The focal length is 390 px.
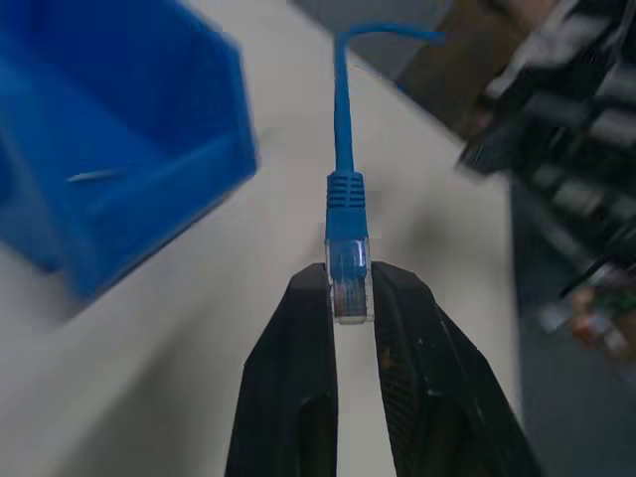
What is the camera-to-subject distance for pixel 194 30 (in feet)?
0.64

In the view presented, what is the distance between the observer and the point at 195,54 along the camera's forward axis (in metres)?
0.20

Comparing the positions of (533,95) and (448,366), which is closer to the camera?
(448,366)

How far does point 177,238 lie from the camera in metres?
0.21

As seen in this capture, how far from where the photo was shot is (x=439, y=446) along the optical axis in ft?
0.20

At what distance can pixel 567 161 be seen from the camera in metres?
0.17

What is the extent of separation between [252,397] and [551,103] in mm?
163

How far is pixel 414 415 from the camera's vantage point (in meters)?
0.06

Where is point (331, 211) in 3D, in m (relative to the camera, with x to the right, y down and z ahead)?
(0.004, -0.008, 0.103)

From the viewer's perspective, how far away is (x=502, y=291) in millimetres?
383

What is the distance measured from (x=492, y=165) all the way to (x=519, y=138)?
0.02 m

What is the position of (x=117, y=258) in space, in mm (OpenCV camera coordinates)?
(-76, 7, 147)

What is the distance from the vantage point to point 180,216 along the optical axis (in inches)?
6.92

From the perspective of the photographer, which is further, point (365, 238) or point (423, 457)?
point (365, 238)

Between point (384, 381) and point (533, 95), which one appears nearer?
point (384, 381)

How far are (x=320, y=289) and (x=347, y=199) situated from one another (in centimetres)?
3.2

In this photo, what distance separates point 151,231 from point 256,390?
11.9cm

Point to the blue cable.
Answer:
(341, 118)
